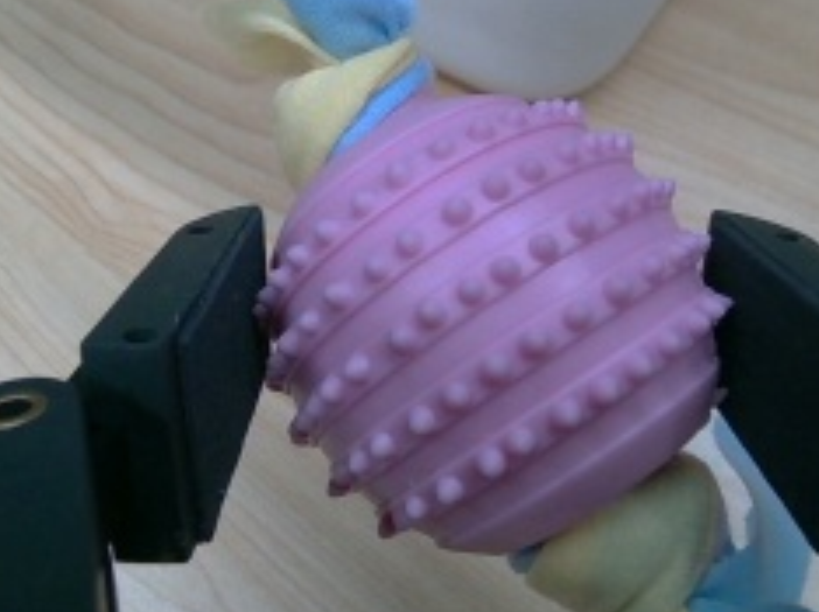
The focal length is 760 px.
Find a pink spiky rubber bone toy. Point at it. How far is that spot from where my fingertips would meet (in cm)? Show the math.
Where the fingertips would meet: at (482, 281), depth ≈ 11.2 cm
Pink spiky rubber bone toy: at (488, 302), depth ≈ 7.8 cm
Forward = object depth - fingertip depth = 7.8 - 11.2 = -3.4 cm
Right of the fingertips ≈ -0.2 cm
Down from the fingertips ≈ 0.0 cm
Straight-line distance = sqrt(forward^2 + right^2 + down^2) = sqrt((-3.4)^2 + (-0.2)^2 + 0.0^2) = 3.4 cm
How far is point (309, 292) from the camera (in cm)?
8.9
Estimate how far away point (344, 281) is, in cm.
8.5
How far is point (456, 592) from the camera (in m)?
0.180
